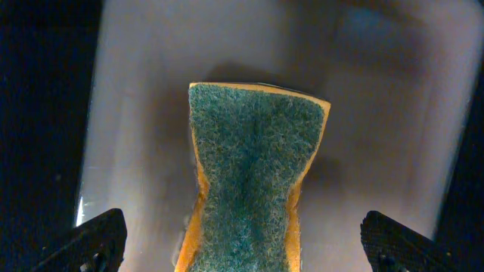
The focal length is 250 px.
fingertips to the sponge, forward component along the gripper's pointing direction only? Around 0.009m
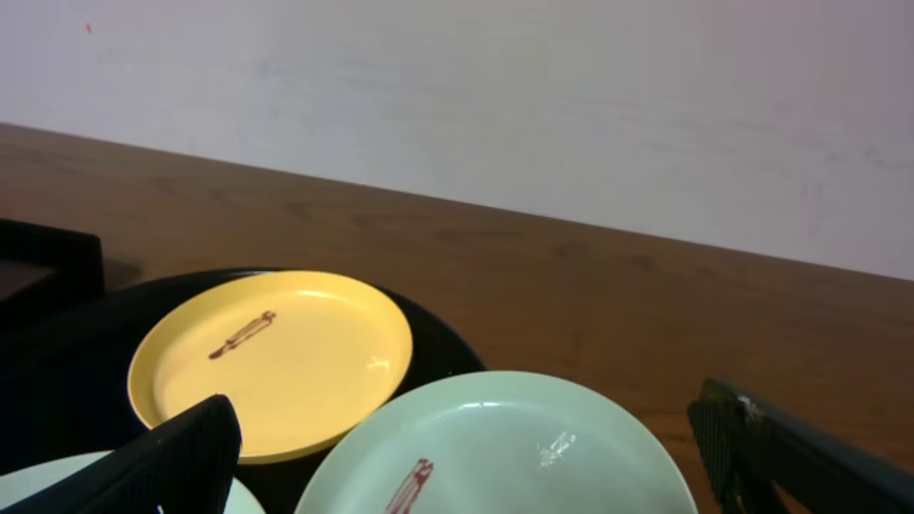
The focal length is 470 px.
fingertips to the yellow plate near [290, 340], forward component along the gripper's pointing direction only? Around 0.219m
